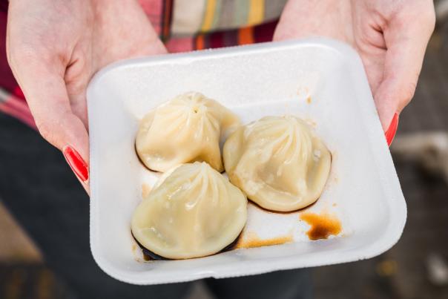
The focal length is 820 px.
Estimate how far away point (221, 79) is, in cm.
44.1
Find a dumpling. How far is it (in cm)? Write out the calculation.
Location: (190, 214)
Opposite edges: (133, 233), (244, 196)
Size in pixels = √((244 - 133)² + (233 - 196)²) = 117 px
True size ≈ 5.7 cm
Depth = focal length × true size / size in pixels = 820 × 5.7 / 117 = 39.9 cm
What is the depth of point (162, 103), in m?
0.439
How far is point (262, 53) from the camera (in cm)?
43.7
